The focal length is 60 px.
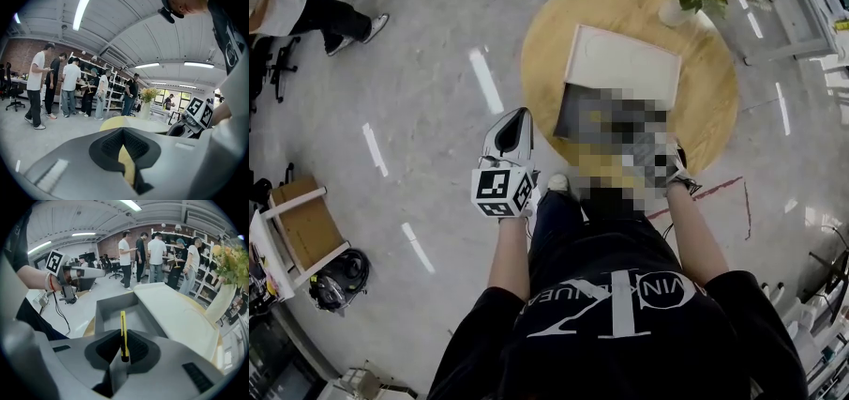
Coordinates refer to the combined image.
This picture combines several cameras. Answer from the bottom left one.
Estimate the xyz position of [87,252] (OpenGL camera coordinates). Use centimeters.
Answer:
(-299.9, 376.7, -345.0)

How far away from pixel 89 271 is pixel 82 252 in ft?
18.383

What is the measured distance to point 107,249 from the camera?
3504mm

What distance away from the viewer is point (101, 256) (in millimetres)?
3051

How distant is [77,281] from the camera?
188 mm

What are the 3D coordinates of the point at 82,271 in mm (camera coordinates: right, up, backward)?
(-130, 87, -146)

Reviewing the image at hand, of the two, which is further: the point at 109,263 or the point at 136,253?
the point at 109,263

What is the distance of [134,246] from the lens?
2385 millimetres

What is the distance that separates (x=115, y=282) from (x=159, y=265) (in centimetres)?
177.6

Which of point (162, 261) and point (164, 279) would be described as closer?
point (162, 261)

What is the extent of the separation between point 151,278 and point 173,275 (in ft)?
2.290

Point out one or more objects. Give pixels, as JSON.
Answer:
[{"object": "utility knife", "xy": [123, 321]}]

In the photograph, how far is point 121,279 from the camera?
8.945ft

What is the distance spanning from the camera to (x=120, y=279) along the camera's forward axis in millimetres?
2779

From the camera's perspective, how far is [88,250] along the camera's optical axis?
11.116ft

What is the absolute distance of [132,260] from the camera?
2.797 metres

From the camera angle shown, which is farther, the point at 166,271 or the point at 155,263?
the point at 166,271

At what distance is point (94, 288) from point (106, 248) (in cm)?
370.2
